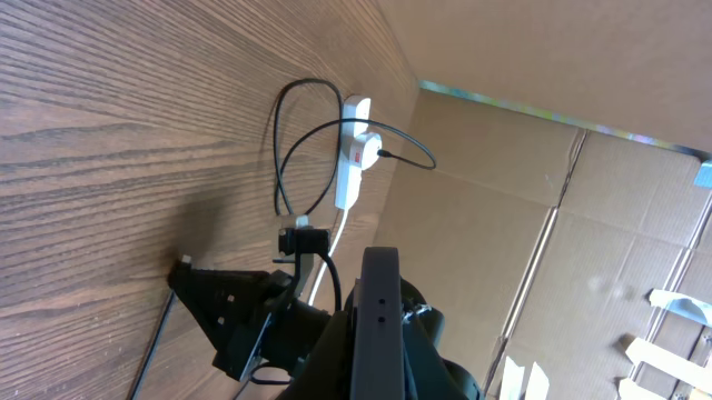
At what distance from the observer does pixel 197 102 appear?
0.958 ft

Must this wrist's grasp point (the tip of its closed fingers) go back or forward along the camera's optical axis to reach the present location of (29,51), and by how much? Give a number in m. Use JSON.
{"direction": "forward", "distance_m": 0.086}

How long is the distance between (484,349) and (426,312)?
0.887 m

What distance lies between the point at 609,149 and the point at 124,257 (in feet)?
3.442

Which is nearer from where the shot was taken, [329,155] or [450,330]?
[329,155]

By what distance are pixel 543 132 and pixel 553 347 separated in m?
0.575

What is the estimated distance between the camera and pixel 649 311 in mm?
894

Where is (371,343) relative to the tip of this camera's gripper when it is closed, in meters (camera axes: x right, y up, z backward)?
(0.004, 0.005, 0.022)

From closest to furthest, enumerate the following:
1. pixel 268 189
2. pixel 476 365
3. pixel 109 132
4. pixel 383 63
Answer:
pixel 109 132 → pixel 268 189 → pixel 383 63 → pixel 476 365

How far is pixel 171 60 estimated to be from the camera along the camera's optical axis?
0.847 ft

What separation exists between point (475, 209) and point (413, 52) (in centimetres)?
47.1

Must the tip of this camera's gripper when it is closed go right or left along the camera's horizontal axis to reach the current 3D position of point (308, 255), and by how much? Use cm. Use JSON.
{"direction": "left", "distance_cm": 4.1}

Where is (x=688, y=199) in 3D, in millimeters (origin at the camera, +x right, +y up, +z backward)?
(797, 3, -862)

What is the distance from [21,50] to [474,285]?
1028 mm

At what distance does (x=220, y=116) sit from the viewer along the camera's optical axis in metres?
0.323

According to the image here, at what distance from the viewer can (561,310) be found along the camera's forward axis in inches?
37.57

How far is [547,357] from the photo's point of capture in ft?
3.172

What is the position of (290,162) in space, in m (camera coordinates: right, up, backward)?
(-0.085, 0.049, -0.467)

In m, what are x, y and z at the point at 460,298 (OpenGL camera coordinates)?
(0.295, -0.280, -1.035)

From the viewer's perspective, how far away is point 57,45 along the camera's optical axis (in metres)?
0.191

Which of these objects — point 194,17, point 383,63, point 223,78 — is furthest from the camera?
point 383,63

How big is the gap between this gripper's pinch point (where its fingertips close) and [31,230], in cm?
22.0

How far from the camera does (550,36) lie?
0.525 m

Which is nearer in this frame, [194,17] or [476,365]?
[194,17]

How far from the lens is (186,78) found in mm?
274

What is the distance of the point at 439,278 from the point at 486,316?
0.535ft

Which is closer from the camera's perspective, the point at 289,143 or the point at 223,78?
the point at 223,78
